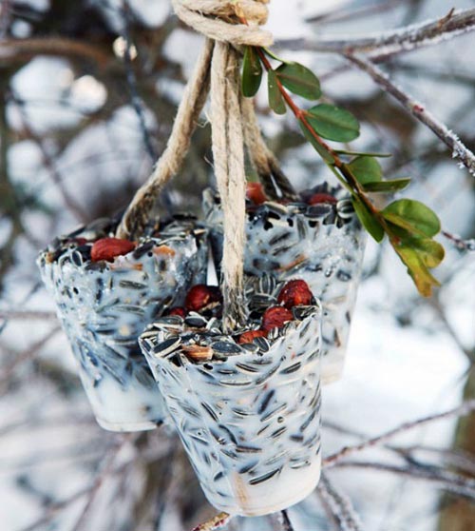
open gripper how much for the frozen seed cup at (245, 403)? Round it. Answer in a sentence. To grasp the frozen seed cup at (245, 403), the gripper must open about 0.07m.
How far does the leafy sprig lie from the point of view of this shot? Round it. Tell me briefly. Measured from the camera, the leafy sprig is 0.40m away.
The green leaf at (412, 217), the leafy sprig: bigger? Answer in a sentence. Between the green leaf at (412, 217) and the leafy sprig, the physically larger object is the leafy sprig.
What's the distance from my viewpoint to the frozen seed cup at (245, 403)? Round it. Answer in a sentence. From the viewpoint of this photo, the frozen seed cup at (245, 403) is 0.36m away.
